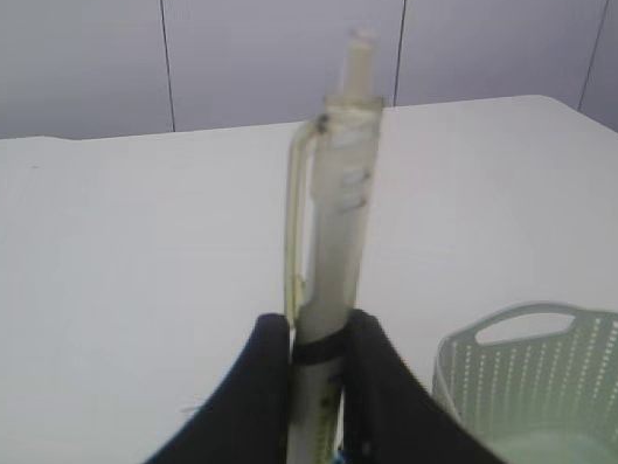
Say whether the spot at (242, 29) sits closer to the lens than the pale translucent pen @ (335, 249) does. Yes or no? No
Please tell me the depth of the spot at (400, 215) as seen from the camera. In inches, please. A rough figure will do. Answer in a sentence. Seen from the camera, the spot at (400, 215) lies at a depth of 25 in.
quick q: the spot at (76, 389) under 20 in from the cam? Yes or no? Yes
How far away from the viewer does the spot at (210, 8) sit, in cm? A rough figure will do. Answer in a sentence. The spot at (210, 8) sits 86 cm from the camera.
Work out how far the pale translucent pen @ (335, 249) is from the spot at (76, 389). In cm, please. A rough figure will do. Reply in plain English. Straight-line distance, the pale translucent pen @ (335, 249) to the spot at (76, 389): 37 cm.
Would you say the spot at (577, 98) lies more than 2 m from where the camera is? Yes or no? No
